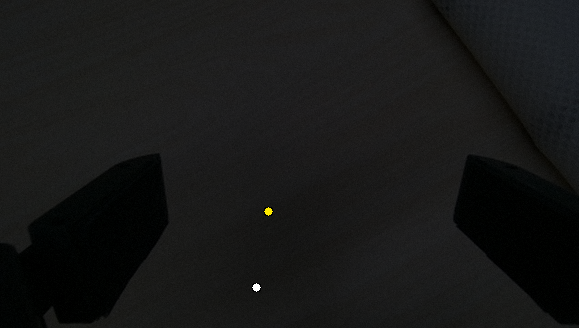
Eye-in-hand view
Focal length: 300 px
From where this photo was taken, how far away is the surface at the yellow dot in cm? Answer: Maybe 16 cm.
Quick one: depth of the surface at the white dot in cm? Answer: About 15 cm from the camera.
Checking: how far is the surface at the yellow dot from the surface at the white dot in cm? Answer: Best guess: 4 cm.
